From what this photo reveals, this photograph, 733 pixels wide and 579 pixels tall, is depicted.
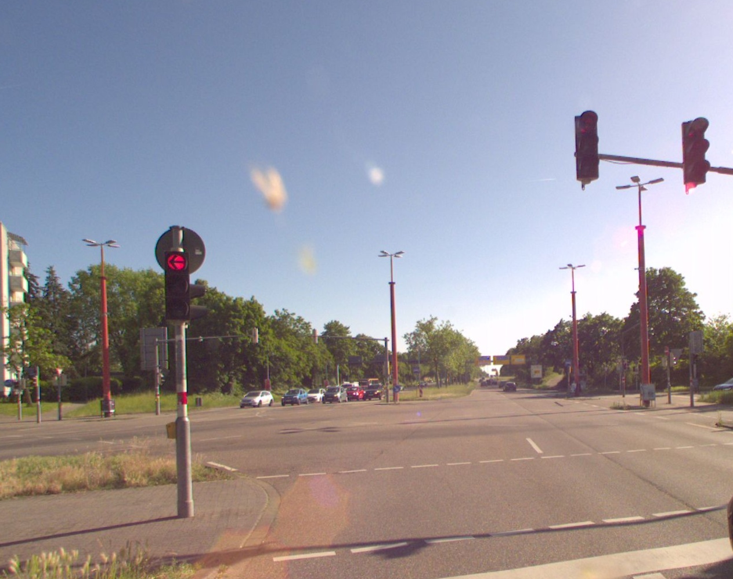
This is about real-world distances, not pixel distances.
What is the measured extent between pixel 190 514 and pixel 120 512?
46.7 inches

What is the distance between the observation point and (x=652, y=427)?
53.0 ft

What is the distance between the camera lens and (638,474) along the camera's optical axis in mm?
8335

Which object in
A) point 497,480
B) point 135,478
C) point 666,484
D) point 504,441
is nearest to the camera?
point 666,484

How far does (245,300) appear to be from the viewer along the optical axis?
70.7m

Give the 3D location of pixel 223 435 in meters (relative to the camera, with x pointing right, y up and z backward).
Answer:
(-4.54, -4.80, -19.06)

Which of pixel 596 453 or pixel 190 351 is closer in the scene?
pixel 596 453

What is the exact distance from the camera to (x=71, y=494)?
9.36 metres

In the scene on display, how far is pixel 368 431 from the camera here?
18.1m

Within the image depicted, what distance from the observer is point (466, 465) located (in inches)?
404

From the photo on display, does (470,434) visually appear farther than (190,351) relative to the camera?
No

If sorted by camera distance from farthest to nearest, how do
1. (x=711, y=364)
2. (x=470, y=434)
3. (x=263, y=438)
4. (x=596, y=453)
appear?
(x=711, y=364), (x=263, y=438), (x=470, y=434), (x=596, y=453)

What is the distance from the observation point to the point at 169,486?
30.7ft

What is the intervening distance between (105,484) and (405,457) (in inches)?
213

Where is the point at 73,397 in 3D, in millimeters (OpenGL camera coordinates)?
(-28751, -11161, -61520)

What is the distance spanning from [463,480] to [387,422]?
13.5 metres

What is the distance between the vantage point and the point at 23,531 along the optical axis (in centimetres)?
683

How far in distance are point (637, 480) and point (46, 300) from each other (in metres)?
93.7

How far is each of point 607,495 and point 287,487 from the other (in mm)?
4864

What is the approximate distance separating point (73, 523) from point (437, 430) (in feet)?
40.1

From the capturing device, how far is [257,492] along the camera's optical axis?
8.42 m

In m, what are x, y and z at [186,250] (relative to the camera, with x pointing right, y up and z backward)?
(-2.15, 0.42, -7.65)

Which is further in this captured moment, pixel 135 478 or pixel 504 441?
pixel 504 441
